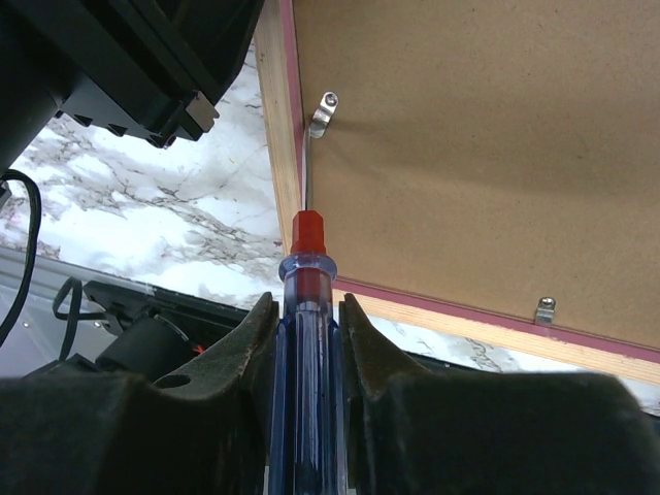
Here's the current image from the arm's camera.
Query: Identify whichever of pixel column 70, row 177 and pixel column 517, row 154 lies farther from the camera. Tell me briefly.
Result: Pixel column 70, row 177.
Query: How far away does pixel column 635, row 308 sit from the point where this was shot? [mm] Tell me briefly.
Result: I'd say 187 mm.
Query: is pixel column 191, row 118 further away than 54 mm from cam
Write 1 for yes and 0 for no.
Result: 1
Query: please estimate depth for pixel column 356, row 372
[mm] Tell me briefly.
Result: Close to 77 mm.
Query: Straight-line distance, pixel column 636, row 285 to pixel column 70, row 177? [mm] Tell me briefly.
Result: That's roughly 374 mm.
Query: How far away from the viewer does pixel column 405, row 443 sit? [mm] Tell me briefly.
Result: Roughly 31 mm.
Query: I'd like to know the distance between pixel column 635, row 308 and pixel column 405, row 443. [mm] Tell me briefly.
Result: The distance is about 207 mm.
Query: Please give distance of pixel column 517, row 154 from pixel column 356, row 372. [mm] Tell me briefly.
Result: Looks like 132 mm.
